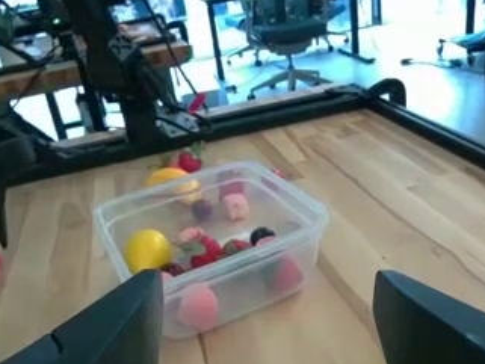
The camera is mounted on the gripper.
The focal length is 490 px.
How far off is the yellow lemon at x=148, y=252 from the hand's fingertips?
Answer: 33.6 cm.
